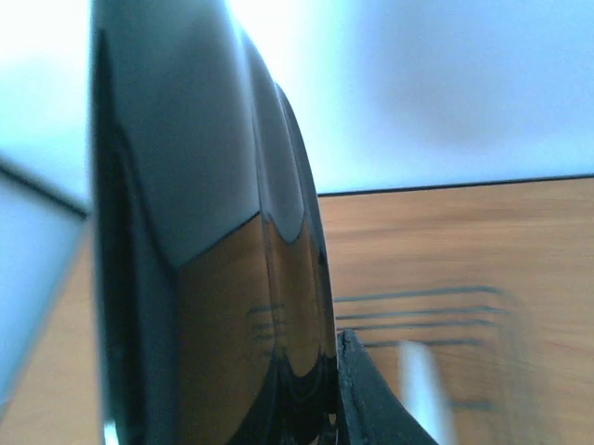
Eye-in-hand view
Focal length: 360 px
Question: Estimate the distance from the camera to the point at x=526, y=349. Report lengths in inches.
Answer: 14 inches

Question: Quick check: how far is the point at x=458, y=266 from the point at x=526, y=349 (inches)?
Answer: 4 inches

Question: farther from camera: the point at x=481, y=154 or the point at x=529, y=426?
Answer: The point at x=481, y=154

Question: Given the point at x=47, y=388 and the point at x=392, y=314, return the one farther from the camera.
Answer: The point at x=47, y=388

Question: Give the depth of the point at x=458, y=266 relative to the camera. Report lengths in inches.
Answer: 16 inches

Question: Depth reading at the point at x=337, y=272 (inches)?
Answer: 19 inches

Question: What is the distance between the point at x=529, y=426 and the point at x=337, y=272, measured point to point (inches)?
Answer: 10 inches

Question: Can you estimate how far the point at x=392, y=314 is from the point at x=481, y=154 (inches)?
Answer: 8 inches

